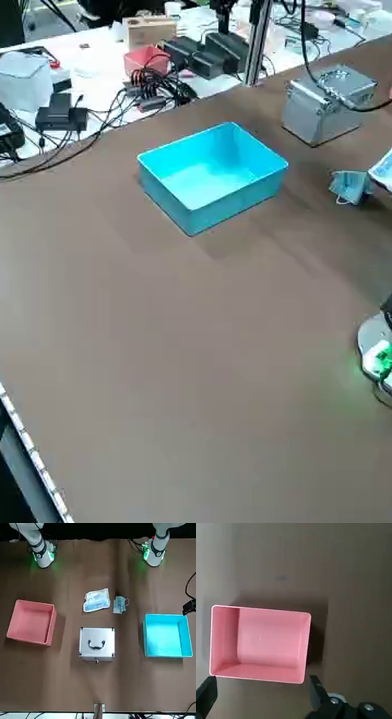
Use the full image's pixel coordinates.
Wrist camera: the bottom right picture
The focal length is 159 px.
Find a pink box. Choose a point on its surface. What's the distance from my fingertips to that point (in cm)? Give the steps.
Where the fingertips would meet: pixel (264, 677), depth ≈ 15.6 cm
Pink box: pixel (259, 644), depth ≈ 62.0 cm
Ahead = object depth − fingertip depth = 62.0 − 15.6 = 46.4 cm
Right of the fingertips ≈ -4.2 cm
Down from the fingertips ≈ 3.3 cm
Total distance = √(ahead² + right² + down²) = √(46.4² + (-4.2)² + 3.3²) = 46.7 cm
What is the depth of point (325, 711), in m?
0.086
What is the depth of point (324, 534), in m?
0.572
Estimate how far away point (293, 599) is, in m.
0.599
